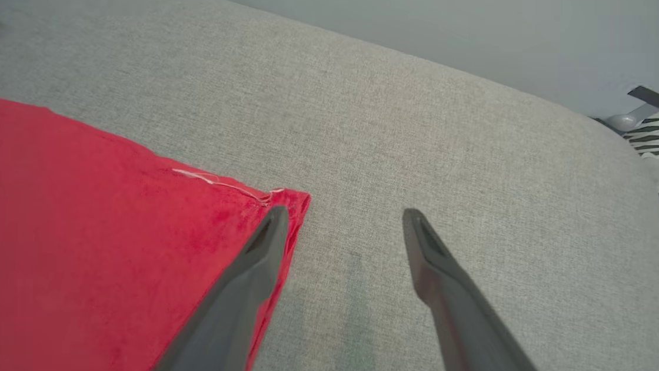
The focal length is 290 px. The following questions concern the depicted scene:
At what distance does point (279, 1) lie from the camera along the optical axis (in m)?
0.447

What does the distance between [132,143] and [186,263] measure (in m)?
0.089

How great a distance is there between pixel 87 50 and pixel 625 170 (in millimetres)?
479

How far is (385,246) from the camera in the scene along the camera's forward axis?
189 mm

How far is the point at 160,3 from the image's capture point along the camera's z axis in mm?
256

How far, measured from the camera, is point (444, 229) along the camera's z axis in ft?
0.653

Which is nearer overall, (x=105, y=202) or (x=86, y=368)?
(x=86, y=368)

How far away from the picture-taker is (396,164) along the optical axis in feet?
0.704

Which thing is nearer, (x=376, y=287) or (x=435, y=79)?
(x=376, y=287)

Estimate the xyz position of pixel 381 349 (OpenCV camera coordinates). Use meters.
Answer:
(0.030, 0.096, 0.167)

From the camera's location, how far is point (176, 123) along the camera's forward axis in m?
0.202

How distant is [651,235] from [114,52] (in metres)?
0.472

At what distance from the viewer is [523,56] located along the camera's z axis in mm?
400

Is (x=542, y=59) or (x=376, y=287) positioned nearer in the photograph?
(x=376, y=287)

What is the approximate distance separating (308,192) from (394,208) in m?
0.060

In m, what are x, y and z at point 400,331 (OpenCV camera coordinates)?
(0.043, 0.088, 0.172)

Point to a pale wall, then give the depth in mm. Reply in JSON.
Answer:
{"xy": [487, 25], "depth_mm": 378}

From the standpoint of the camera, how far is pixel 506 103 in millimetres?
266
